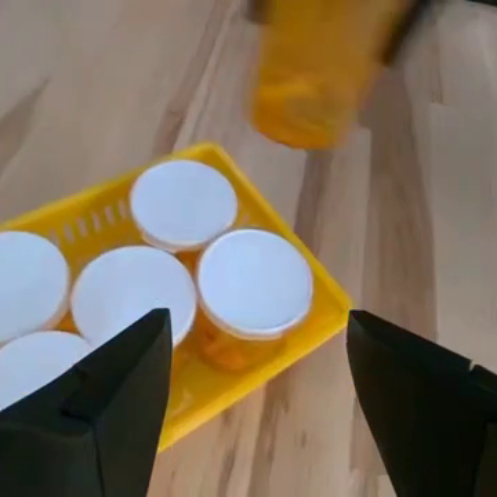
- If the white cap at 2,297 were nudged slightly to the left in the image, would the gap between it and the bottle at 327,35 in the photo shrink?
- No
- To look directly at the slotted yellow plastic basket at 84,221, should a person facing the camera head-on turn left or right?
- Right
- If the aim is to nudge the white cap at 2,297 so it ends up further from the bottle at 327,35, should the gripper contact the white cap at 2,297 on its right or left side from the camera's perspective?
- Right
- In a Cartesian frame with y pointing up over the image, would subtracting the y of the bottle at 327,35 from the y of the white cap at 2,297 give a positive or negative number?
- Negative
